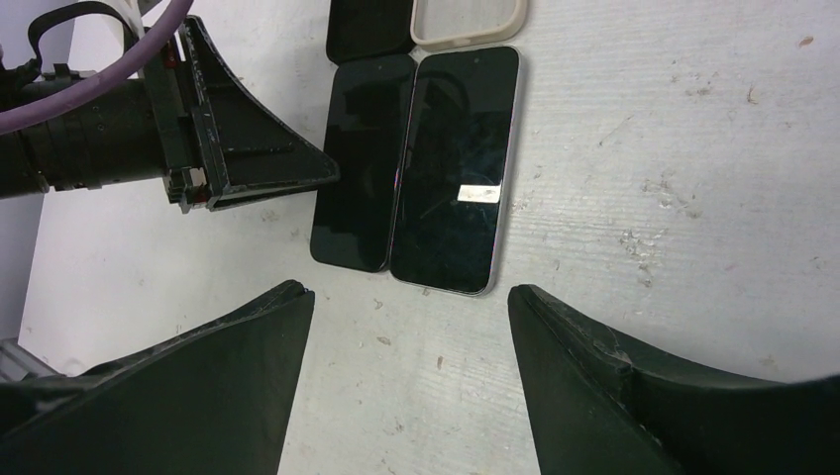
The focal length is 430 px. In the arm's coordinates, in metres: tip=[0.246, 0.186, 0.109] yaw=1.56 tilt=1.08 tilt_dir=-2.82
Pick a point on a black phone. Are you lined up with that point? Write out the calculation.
Black phone: pixel (368, 29)
Spot straight below the gripper: (511, 288)
Offset right in the image ~ -0.098 m
Offset up in the image ~ 0.186 m
Image right, in the arm's axes = (cos(yaw), sin(yaw)) = (cos(1.56), sin(1.56)) = (0.011, 1.000)
Image up, in the arm's axes = (-sin(yaw), cos(yaw)) = (-1.000, 0.011)
Move = offset right * image right + offset up * image up = -0.098 * (0.011, 1.000) + 0.186 * (-1.000, 0.011) = (-0.187, -0.096) m
New position = tip + move = (0.246, 0.186) + (-0.187, -0.096) = (0.059, 0.090) m
Length of the move = sqrt((-0.187)**2 + (-0.096)**2) = 0.210 m
Lined up (within 0.02 m)? 0.210 >= 0.02, so no
